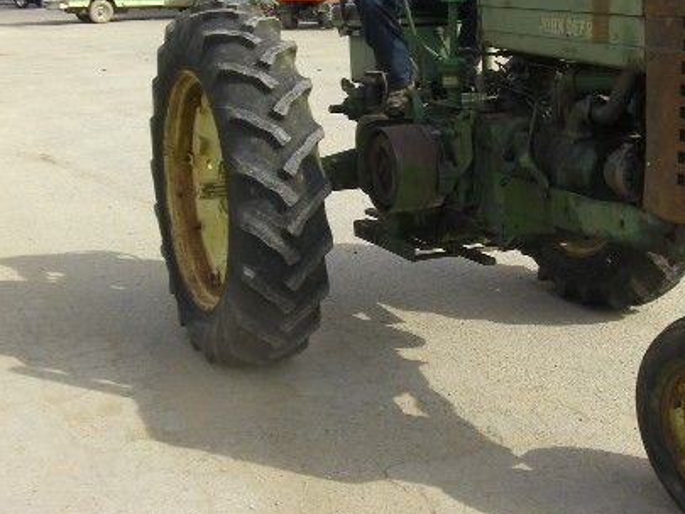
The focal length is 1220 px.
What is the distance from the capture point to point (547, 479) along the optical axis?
3.93 m

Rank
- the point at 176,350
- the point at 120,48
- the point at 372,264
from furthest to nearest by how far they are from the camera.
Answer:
the point at 120,48, the point at 372,264, the point at 176,350

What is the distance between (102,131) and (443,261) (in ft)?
20.1

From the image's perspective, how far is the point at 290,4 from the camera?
28.7 m

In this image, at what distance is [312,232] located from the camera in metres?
4.59

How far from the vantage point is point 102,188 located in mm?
9041

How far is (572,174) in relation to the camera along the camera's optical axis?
4.12 metres

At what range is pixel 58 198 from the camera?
870 centimetres

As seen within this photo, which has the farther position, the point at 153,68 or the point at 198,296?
the point at 153,68

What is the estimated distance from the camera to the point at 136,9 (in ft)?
113

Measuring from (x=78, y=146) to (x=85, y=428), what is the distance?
6951mm

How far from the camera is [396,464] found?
4.10 meters

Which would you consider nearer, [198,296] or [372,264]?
[198,296]

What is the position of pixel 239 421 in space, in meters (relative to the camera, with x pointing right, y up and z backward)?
(-0.38, -0.60, -4.51)

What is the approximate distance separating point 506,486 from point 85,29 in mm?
28403

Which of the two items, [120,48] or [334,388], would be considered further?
[120,48]

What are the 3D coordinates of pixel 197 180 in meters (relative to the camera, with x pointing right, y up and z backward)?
(-0.66, 0.35, -5.57)

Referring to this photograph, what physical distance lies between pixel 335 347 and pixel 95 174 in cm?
480

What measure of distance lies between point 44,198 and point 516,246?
4.70m

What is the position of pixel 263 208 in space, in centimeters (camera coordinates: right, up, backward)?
(-29, 18, -455)

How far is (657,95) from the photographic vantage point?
11.3 ft

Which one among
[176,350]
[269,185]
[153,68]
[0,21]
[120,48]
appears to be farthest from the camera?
[0,21]

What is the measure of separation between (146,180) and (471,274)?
3.69 meters
